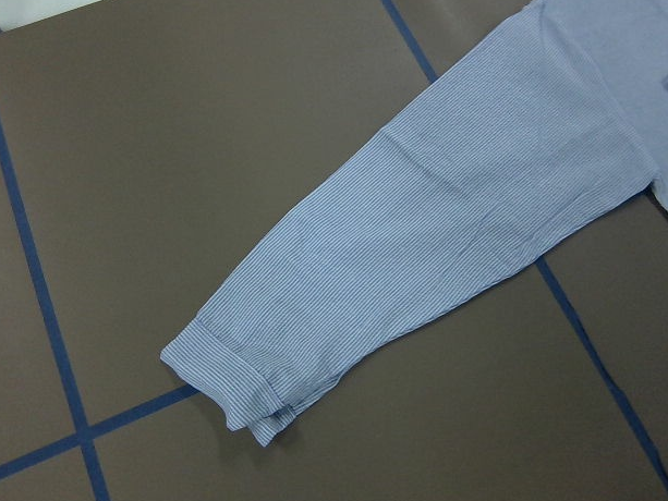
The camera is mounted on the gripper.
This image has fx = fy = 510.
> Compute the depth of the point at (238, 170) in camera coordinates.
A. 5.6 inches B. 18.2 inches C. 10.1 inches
B
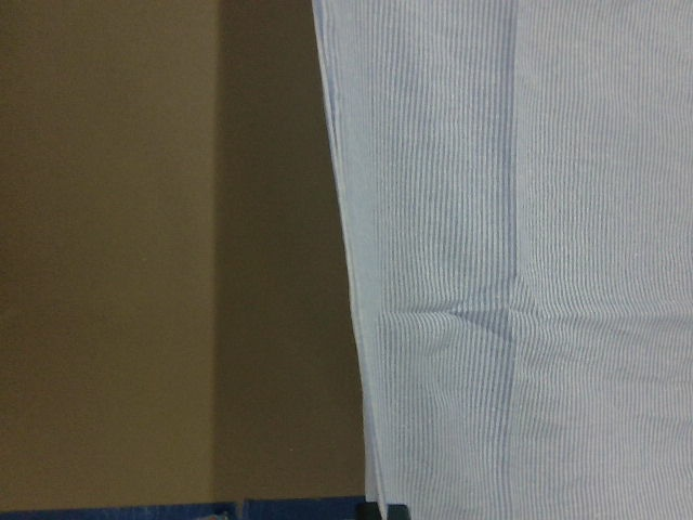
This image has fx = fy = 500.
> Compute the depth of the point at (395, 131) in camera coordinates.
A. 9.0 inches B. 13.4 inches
A
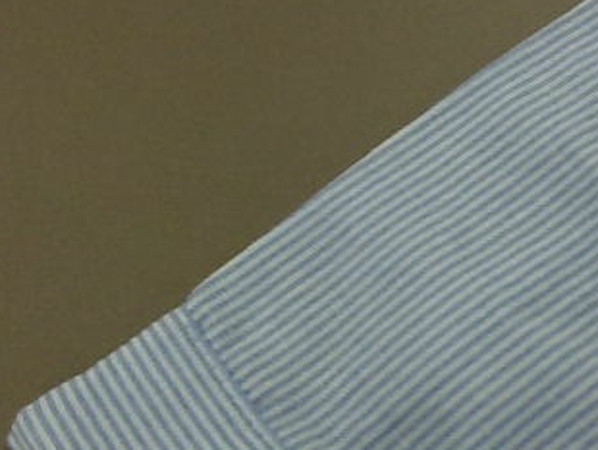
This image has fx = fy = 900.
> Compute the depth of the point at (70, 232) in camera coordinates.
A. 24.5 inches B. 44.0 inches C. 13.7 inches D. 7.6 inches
D
